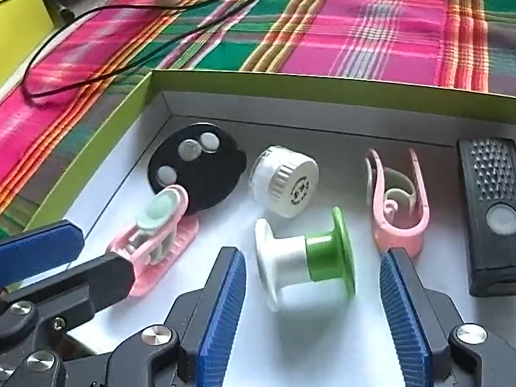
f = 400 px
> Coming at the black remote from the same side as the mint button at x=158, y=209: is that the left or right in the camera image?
left
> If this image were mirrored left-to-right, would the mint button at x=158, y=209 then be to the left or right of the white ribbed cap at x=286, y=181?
right
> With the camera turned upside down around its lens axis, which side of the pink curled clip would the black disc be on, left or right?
right
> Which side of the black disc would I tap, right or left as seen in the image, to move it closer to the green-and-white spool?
left
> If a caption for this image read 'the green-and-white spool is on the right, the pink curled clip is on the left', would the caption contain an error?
yes
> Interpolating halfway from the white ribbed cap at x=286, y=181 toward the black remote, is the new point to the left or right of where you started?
right
